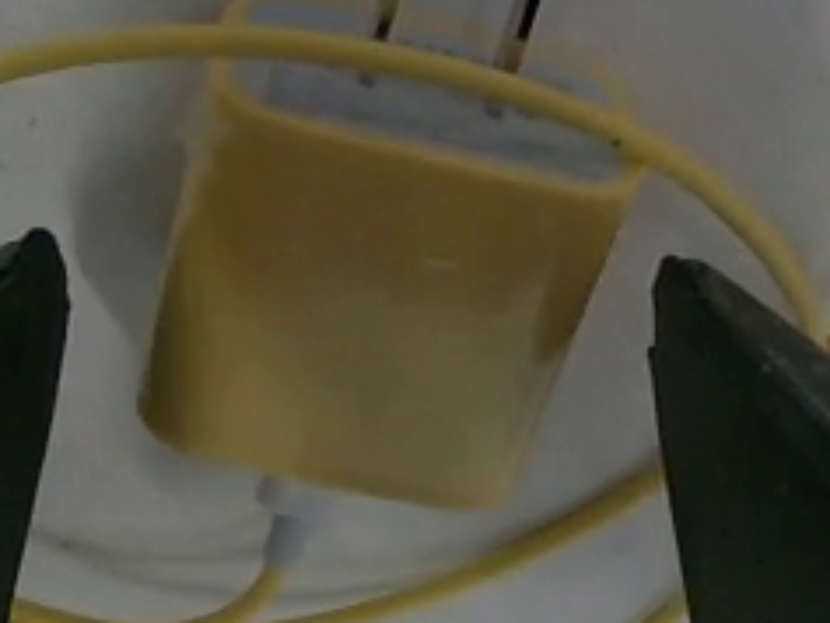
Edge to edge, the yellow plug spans 4 centimetres.
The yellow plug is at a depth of 13 centimetres.
